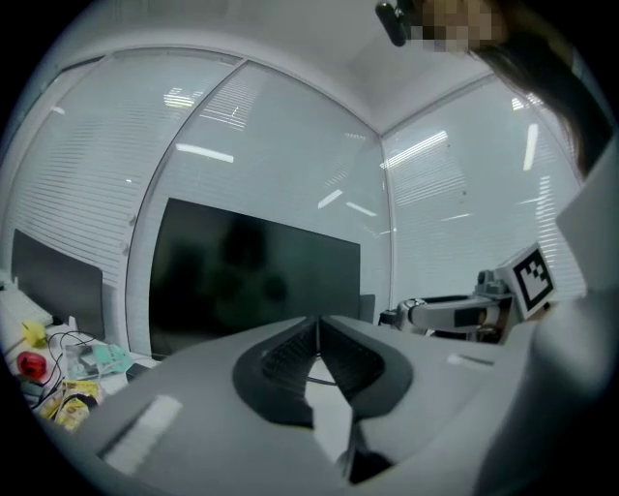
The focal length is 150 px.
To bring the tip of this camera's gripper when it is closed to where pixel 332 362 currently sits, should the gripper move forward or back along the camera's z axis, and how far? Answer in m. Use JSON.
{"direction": "back", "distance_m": 0.024}

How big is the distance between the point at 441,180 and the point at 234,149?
1093mm

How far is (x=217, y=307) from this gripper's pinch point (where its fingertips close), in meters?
0.278

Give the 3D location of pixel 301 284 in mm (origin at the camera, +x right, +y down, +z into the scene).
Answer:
(-27, 105, 389)

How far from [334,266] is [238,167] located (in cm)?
50.2

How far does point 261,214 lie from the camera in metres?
0.505

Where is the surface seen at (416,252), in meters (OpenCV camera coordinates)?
(0.633, 0.039, 0.766)

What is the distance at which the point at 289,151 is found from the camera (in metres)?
0.594

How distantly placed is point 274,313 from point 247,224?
0.229 meters

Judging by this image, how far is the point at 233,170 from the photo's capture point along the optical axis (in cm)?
46.4

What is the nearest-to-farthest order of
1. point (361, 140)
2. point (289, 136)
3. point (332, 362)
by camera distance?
point (332, 362)
point (289, 136)
point (361, 140)

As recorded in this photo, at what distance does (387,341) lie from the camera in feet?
0.199

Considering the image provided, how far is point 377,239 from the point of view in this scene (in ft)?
2.741

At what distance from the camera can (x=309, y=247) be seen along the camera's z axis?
0.420 meters

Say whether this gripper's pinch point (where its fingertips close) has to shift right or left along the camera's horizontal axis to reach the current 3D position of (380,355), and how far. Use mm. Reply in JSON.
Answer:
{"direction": "right", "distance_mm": 22}

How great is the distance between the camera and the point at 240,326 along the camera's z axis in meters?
0.288

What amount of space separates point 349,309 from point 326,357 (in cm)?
42.2

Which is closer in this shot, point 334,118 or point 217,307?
point 217,307

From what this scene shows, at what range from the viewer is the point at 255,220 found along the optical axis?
34.6cm

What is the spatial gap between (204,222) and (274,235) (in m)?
0.168

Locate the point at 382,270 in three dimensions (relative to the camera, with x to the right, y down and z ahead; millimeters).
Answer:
(433, 151, 827)

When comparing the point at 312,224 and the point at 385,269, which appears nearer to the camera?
the point at 312,224

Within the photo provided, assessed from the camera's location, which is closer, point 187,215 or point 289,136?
point 187,215

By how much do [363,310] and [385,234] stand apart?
1.678 ft

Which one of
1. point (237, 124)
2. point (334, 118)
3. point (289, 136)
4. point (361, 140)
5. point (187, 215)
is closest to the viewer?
point (187, 215)

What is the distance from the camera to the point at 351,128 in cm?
89.0

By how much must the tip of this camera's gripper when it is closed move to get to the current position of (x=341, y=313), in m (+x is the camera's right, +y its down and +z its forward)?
(0.093, 0.170, 0.341)
